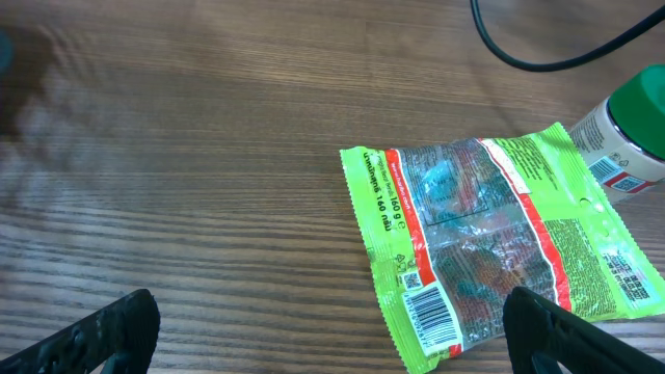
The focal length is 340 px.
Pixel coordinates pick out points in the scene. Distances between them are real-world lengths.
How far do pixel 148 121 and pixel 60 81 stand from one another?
0.07m

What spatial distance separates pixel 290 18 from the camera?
1.053 ft

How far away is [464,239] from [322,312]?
3.78 inches

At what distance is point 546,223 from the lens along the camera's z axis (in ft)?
0.69

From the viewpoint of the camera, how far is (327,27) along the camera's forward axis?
1.059 feet

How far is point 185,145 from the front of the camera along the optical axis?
232 millimetres

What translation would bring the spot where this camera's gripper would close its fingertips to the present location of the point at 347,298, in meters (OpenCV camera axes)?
(0.009, 0.032, 0.103)

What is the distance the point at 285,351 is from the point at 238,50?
23.9cm

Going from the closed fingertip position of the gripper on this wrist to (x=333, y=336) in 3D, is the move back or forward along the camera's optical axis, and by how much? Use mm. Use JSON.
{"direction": "forward", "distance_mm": 92}

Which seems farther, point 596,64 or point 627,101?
point 596,64

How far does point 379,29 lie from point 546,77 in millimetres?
176

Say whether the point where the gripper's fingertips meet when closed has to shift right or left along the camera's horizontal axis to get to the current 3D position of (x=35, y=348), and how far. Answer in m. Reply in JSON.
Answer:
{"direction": "left", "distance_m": 0.056}

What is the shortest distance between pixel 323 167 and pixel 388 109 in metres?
0.08

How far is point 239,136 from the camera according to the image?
24.3 cm

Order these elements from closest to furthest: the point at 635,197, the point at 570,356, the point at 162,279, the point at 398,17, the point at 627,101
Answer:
the point at 570,356 < the point at 162,279 < the point at 627,101 < the point at 635,197 < the point at 398,17

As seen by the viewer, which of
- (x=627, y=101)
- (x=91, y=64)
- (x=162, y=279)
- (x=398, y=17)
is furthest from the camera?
(x=398, y=17)

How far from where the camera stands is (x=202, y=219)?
20.8 centimetres

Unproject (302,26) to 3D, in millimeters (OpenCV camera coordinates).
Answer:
(-29, -153, 318)

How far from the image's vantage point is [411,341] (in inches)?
7.05

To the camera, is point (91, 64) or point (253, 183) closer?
point (253, 183)

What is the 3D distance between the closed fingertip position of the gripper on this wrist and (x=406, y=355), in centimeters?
10.6

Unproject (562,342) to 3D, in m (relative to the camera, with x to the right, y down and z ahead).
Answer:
(0.048, 0.032, 0.070)

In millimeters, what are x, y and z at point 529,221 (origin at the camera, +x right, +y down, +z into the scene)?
(123, 21, 210)

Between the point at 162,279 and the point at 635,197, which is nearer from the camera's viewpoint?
the point at 162,279

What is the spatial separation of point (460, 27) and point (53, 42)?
374 mm

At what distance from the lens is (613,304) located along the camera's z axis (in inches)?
8.02

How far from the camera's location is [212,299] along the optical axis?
0.612 ft
